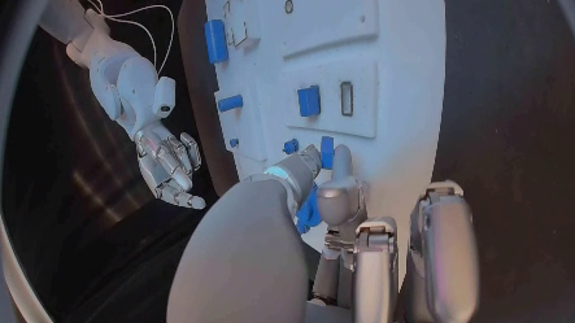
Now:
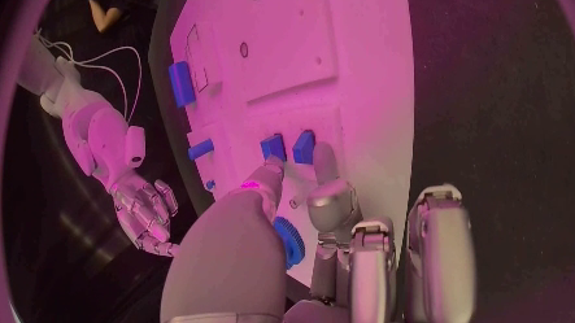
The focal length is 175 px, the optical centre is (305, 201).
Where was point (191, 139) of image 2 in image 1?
[218, 97]
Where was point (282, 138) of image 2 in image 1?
[318, 89]
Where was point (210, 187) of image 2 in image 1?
[234, 145]
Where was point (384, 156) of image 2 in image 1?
[416, 113]
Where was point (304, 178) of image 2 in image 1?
[336, 132]
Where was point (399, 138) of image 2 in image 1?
[430, 97]
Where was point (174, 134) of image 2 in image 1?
[198, 95]
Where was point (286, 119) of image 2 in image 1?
[324, 73]
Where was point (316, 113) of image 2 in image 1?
[355, 67]
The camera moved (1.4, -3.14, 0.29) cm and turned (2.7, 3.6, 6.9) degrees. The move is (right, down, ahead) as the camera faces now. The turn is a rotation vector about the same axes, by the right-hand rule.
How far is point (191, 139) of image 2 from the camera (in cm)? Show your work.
In image 1: (218, 97)
Lens distortion: too large to triangulate
Estimated depth ≈ 28.8 cm
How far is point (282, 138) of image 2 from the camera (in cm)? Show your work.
In image 1: (318, 89)
Lens distortion: too large to triangulate
Estimated depth ≈ 15.4 cm
